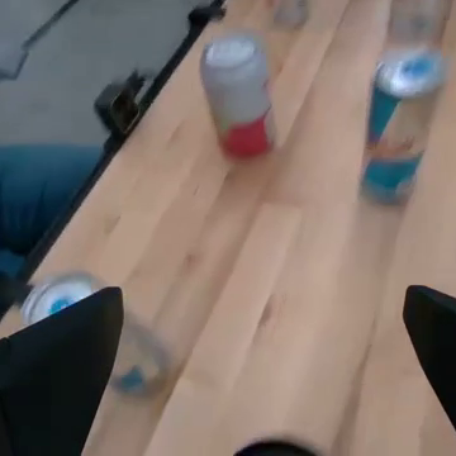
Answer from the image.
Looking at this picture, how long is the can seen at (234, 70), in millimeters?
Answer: 126 millimeters
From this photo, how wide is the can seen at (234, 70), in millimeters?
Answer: 59 millimeters
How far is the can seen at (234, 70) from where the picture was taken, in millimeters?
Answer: 366 millimeters
